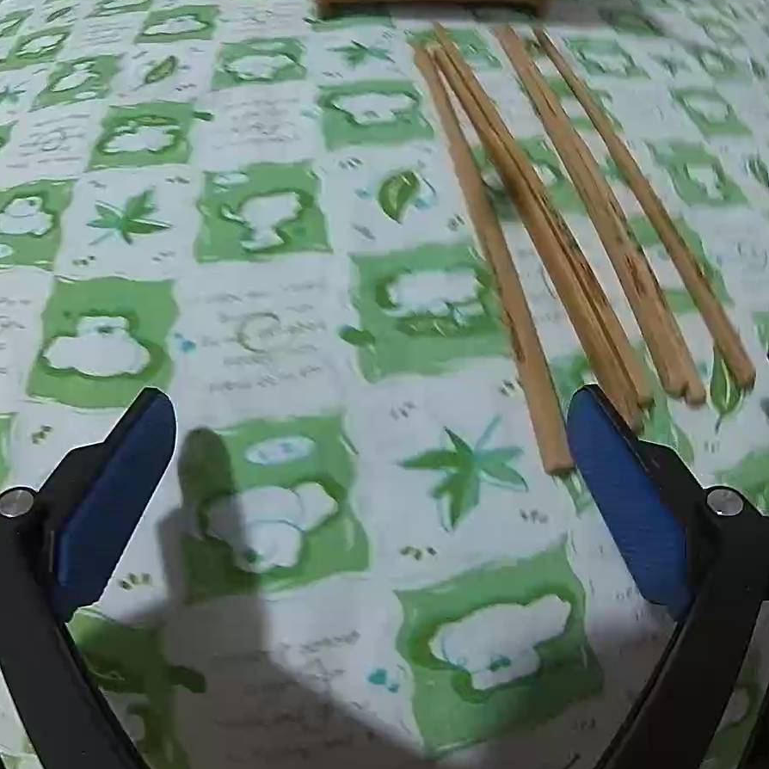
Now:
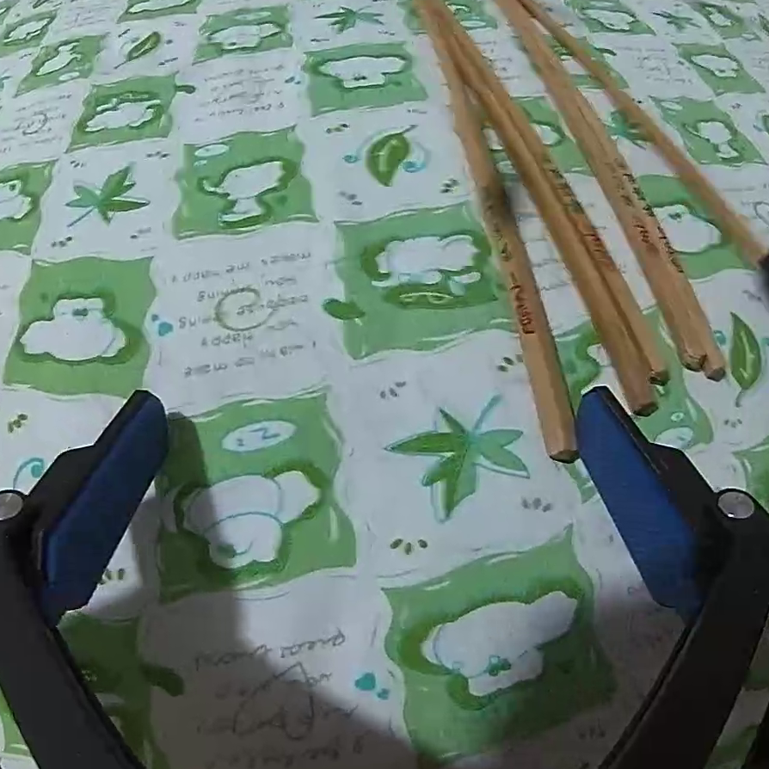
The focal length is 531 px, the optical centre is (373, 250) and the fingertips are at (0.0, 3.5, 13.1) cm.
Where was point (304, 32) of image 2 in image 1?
[316, 64]
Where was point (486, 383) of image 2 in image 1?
[488, 405]
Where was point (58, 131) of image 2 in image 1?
[77, 150]
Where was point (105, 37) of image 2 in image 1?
[121, 58]
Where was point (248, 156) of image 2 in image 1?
[265, 186]
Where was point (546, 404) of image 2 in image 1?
[542, 424]
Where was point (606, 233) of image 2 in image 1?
[599, 271]
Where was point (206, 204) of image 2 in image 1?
[226, 230]
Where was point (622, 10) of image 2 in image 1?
[619, 53]
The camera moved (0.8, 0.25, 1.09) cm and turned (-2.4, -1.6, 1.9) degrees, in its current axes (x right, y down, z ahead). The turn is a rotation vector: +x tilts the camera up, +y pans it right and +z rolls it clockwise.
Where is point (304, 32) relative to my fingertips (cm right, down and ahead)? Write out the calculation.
Same point in image 1: (316, 64)
Lens distortion: too large to triangulate
Depth: about 21.5 cm
Right of the camera: about -3.0 cm
Down from the camera: about -9.5 cm
Offset = (right, down, depth) - fingertips = (-3.0, -9.5, 21.5) - (0.0, 3.5, 13.1) = (-3.0, -13.0, 8.4) cm
Between the fingers? no
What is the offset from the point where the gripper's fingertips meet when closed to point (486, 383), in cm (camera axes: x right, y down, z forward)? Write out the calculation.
Same point in image 1: (488, 405)
Lens distortion: too large to triangulate
Depth: about 12.1 cm
Right of the camera: about 2.7 cm
Down from the camera: about 3.2 cm
Offset = (right, down, depth) - fingertips = (2.7, 3.2, 12.1) - (0.0, 3.5, 13.1) = (2.7, -0.3, -1.0) cm
Between the fingers? maybe
